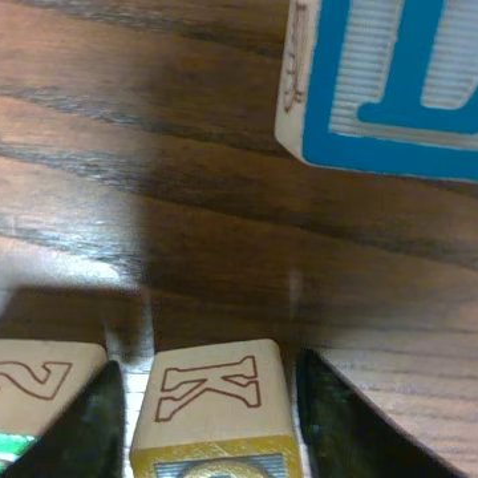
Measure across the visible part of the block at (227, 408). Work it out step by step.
Physical size ≈ 2.8 cm
Opposite edges: (141, 408), (290, 408)
Size in pixels = 290 − 141 = 149 px
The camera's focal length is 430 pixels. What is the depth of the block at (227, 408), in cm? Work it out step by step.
Depth = focal length × physical size ÷ size in pixels = 430 × 2.8 ÷ 149 = 8.1 cm
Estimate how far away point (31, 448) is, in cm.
6.2
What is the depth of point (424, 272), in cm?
9.3
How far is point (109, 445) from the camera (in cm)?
7.6
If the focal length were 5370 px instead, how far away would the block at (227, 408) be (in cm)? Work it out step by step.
Depth = focal length × physical size ÷ size in pixels = 5370 × 2.8 ÷ 149 = 100.9 cm
